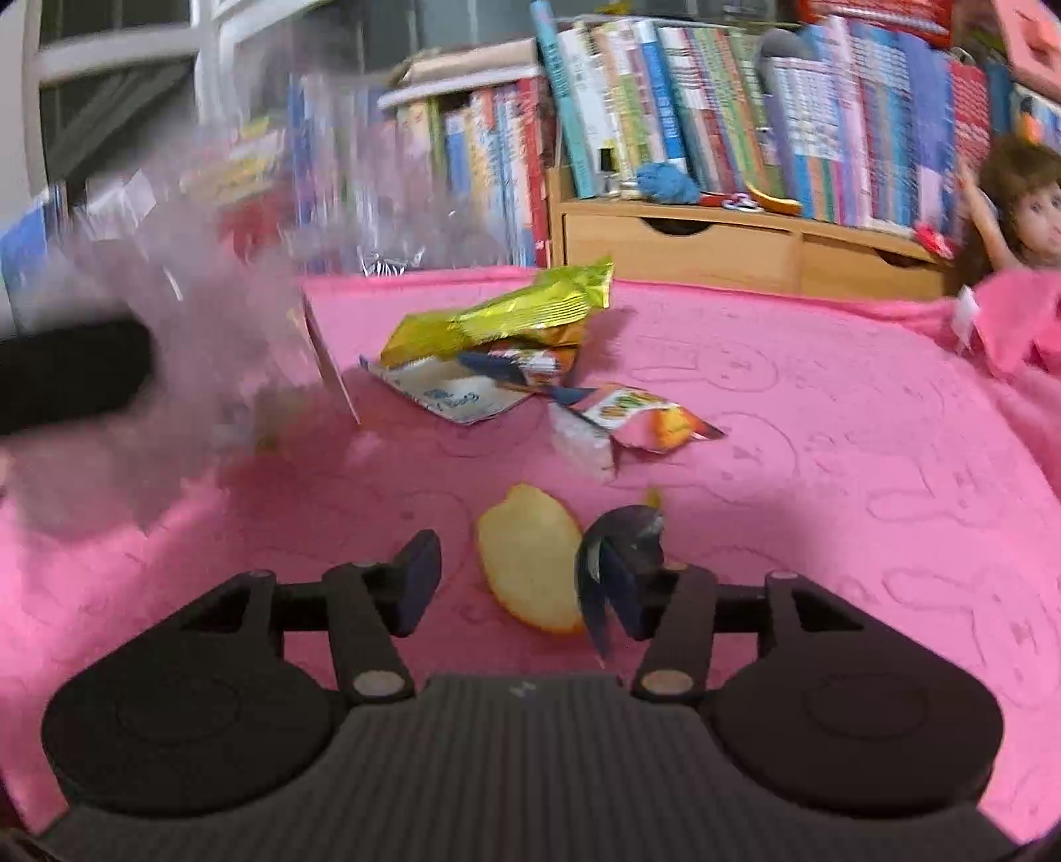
The maximum extent of the snack bag at x=638, y=420 is roughly seven centimetres.
Taking depth into account, the pink blanket at x=871, y=468 and the snack bag at x=638, y=420 are thirteen centimetres apart.
The distance between the lens and the snack bag at x=638, y=420 is twenty-one centimetres.
